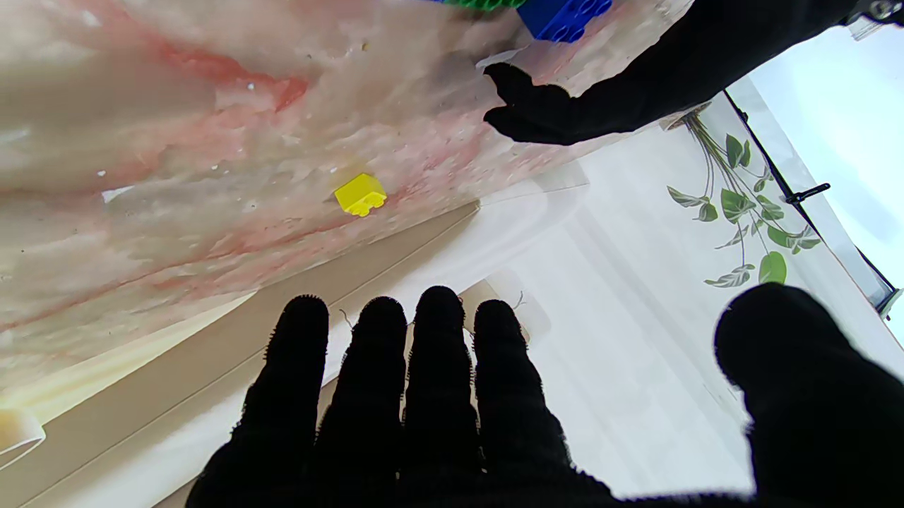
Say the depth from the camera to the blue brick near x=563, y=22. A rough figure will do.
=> Roughly 189 mm.
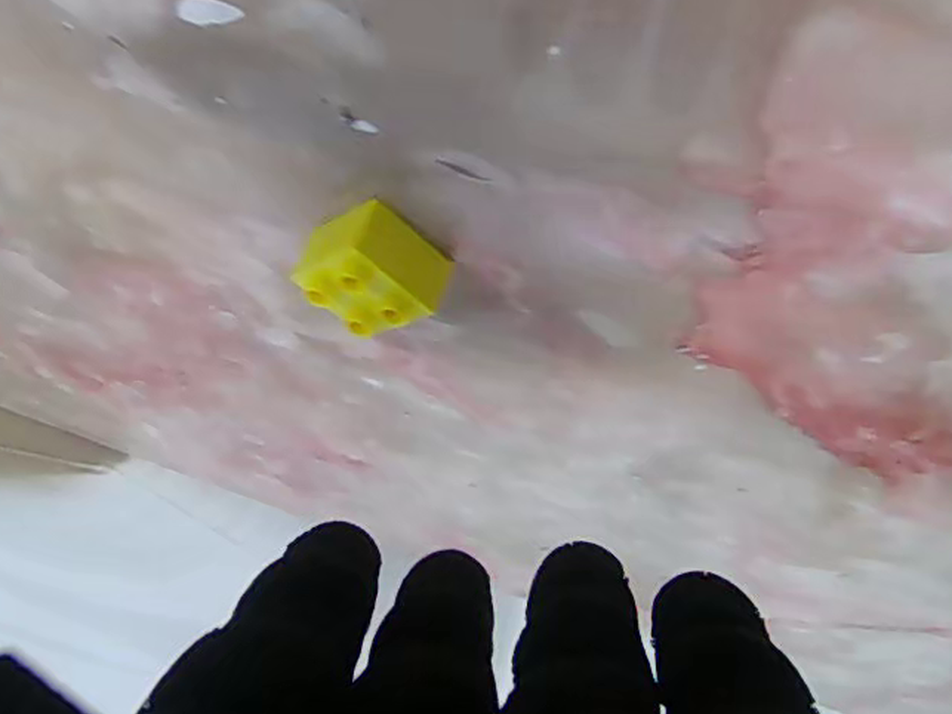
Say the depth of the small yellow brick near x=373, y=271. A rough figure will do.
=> Roughly 222 mm.
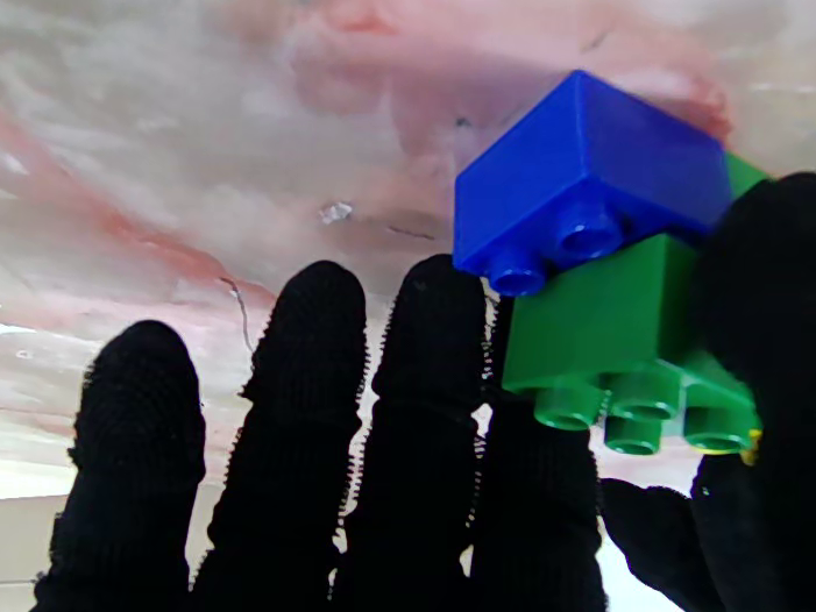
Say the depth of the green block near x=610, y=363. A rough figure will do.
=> Roughly 88 mm.
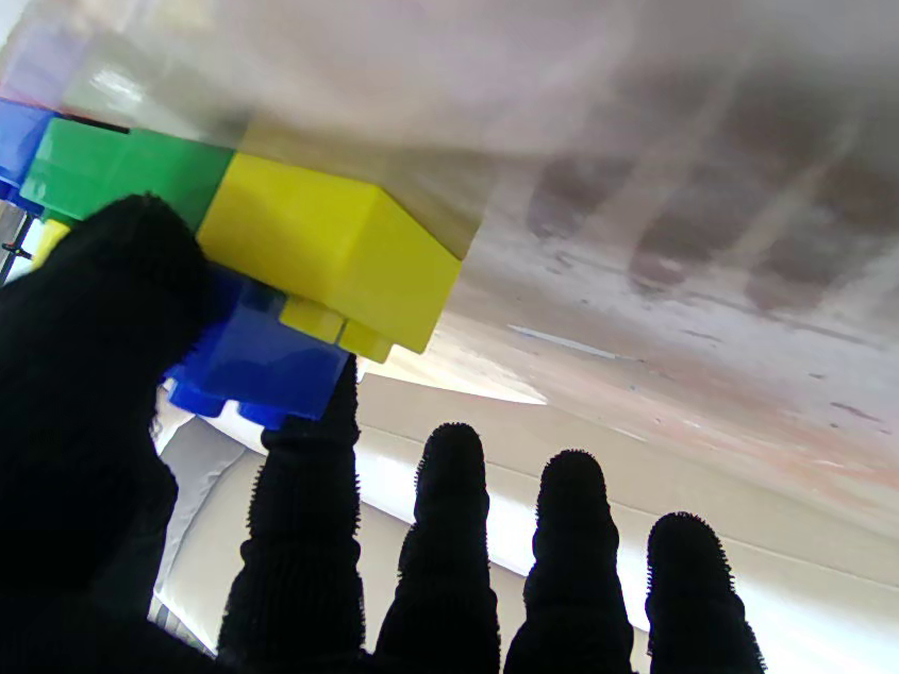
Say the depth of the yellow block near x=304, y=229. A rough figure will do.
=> Roughly 82 mm.
